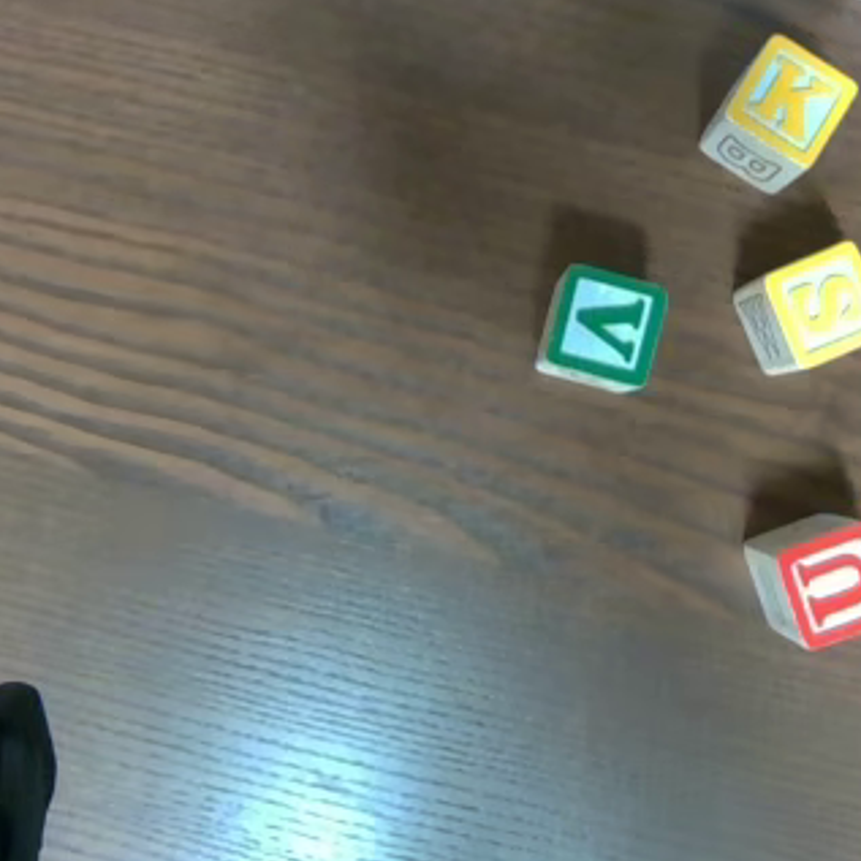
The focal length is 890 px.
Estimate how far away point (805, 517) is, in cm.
28.7
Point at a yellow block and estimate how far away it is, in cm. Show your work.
Position in the image: (791, 101)
Endpoints: (747, 72), (834, 127)
Apparent size = sqrt((834 - 747)^2 + (127 - 72)^2) = 103 px
Actual size ≈ 3.0 cm
Depth = focal length * actual size / apparent size = 890 * 3.0 / 103 = 25.9 cm
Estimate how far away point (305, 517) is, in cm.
28.5
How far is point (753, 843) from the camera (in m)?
0.285
